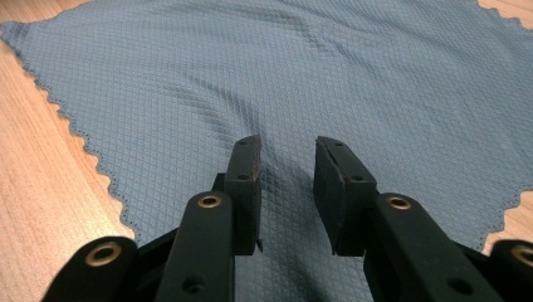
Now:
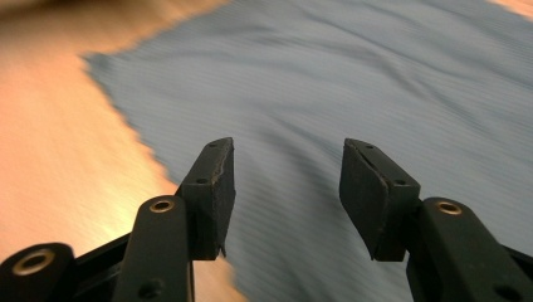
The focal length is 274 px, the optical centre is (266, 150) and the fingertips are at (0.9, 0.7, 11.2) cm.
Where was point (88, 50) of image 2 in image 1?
[8, 20]
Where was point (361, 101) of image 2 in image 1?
[276, 60]
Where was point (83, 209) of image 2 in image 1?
out of view
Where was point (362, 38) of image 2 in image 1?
[275, 0]
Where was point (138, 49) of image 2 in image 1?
[57, 17]
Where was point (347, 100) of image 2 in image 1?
[263, 59]
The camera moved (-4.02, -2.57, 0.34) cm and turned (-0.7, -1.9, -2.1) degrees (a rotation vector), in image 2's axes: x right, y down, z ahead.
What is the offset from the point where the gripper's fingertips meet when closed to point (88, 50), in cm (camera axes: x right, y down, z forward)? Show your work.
In image 1: (8, 20)
Lens distortion: small
With the camera's turn undone = (8, 20) rotated by (0.7, 1.9, 2.1) degrees = (28, 11)
Shift in x = 28 − 88 = -60 px
Pixels from centre = 28 − 266 = -238 px
Depth = (focal length × move right − pixels from centre × move ahead) ÷ shift = (274 × (-4.02) − (-238) × 0.34) ÷ (-60) = (-1101.48 − (-80.92)) ÷ (-60) = -1020.56 ÷ (-60) = 17.0 cm
Right of the camera = (x − centre x) × depth ÷ focal length = (88 − 266) × 17.0 ÷ 274 = -11.0 cm
Down from the camera = (y − centre y) × depth ÷ focal length = (50 − 150) × 17.0 ÷ 274 = -6.2 cm
From the fingertips = (right, down, depth) − fingertips = (-11.0, -6.2, 17.0) − (0.9, 0.7, 11.2) = (-11.9, -6.9, 5.8) cm
Between the fingers? no
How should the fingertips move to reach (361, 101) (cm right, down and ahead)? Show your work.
In image 1: (276, 60)
Lens distortion: small
With the camera's turn undone = (276, 60) rotated by (0.7, 1.9, 2.1) degrees = (289, 57)
Shift in x = 289 − 361 = -72 px
Pixels from centre = 289 − 266 = 23 px
Depth = (focal length × move right − pixels from centre × move ahead) ÷ shift = (274 × (-4.02) − 23 × 0.34) ÷ (-72) = (-1101.48 − 7.82) ÷ (-72) = -1109.3 ÷ (-72) = 15.4 cm
Right of the camera = (x − centre x) × depth ÷ focal length = (361 − 266) × 15.4 ÷ 274 = 5.3 cm
Down from the camera = (y − centre y) × depth ÷ focal length = (101 − 150) × 15.4 ÷ 274 = -2.8 cm
From the fingertips = (right, down, depth) − fingertips = (5.3, -2.8, 15.4) − (0.9, 0.7, 11.2) = (4.4, -3.5, 4.2) cm
Between the fingers? no
